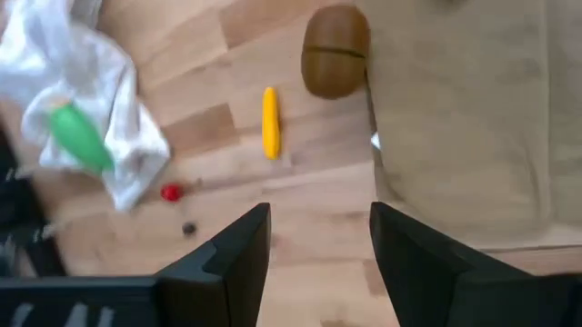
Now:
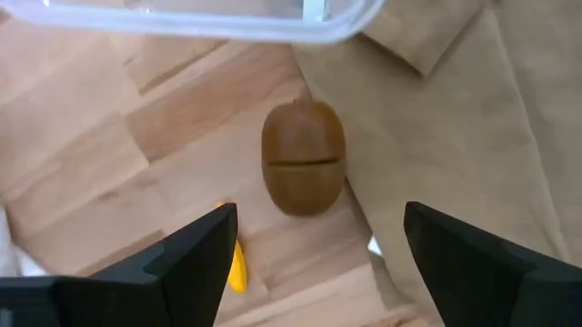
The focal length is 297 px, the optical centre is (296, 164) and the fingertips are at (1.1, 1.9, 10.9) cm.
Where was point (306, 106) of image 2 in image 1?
[343, 7]
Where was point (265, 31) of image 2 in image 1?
out of view
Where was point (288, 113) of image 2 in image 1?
[329, 10]
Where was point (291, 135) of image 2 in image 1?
[327, 26]
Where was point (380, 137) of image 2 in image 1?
[401, 50]
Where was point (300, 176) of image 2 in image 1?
[327, 59]
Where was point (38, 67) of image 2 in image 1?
out of view
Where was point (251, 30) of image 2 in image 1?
out of view
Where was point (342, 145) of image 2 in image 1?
[365, 44]
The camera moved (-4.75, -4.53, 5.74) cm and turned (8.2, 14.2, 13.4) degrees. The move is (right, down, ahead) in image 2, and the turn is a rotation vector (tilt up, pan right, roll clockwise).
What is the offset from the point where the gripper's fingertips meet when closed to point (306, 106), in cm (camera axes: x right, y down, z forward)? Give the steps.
Match in image 1: (343, 7)
Lens distortion: small
Without the rotation = (343, 7) rotated by (-8.2, -14.2, -13.4) degrees = (238, 59)
Parallax in x = 238 - 306 = -68 px
Pixels from centre = 238 - 296 = -58 px
Depth = (focal length × move right - pixels from centre × move ahead) / parallax = (297 × (-4.75) - (-58) × 5.74) / (-68) = (-1410.75 - (-332.92)) / (-68) = -1077.83 / (-68) = 15.9 cm
Right of the camera = (x - centre x) × depth / focal length = (306 - 296) × 15.9 / 297 = 0.5 cm
Down from the camera = (y - centre y) × depth / focal length = (106 - 164) × 15.9 / 297 = -3.1 cm
From the fingertips = (right, down, depth) - fingertips = (0.5, -3.1, 15.9) - (1.1, 1.9, 10.9) = (-0.6, -5.0, 5.0) cm
Between the fingers? no
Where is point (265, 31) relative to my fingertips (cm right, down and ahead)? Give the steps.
Match in image 1: out of view, so can't triangulate
Estimated depth ≈ 11.7 cm
Right of the camera = (x - centre x) × depth / focal length = (265 - 296) × 11.7 / 297 = -1.2 cm
Down from the camera = (y - centre y) × depth / focal length = (31 - 164) × 11.7 / 297 = -5.2 cm
From the fingertips = (right, down, depth) - fingertips = (-1.2, -5.2, 11.7) - (1.1, 1.9, 10.9) = (-2.3, -7.1, 0.8) cm
Between the fingers? no
